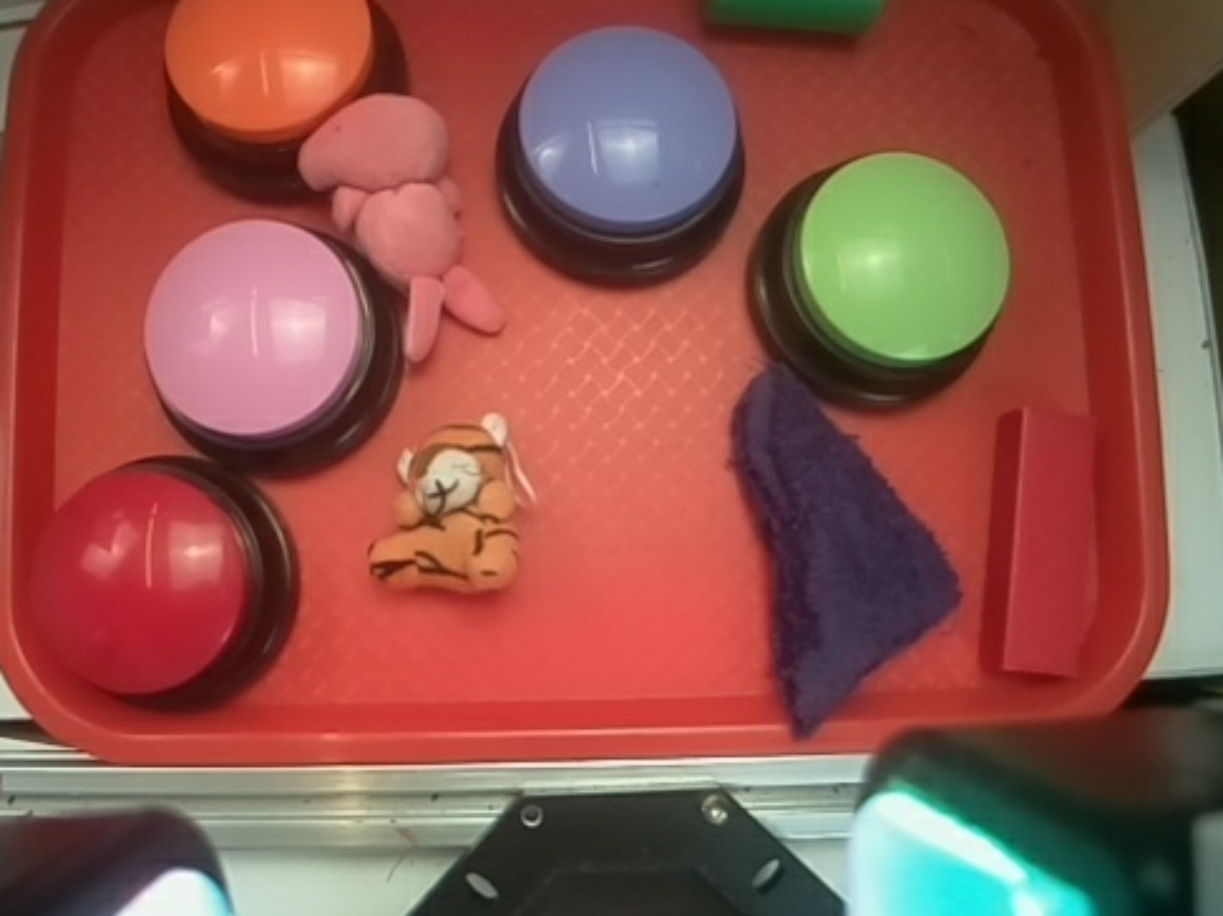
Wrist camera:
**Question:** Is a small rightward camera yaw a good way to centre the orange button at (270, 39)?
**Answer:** No.

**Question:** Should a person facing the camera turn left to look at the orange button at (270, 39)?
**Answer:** No.

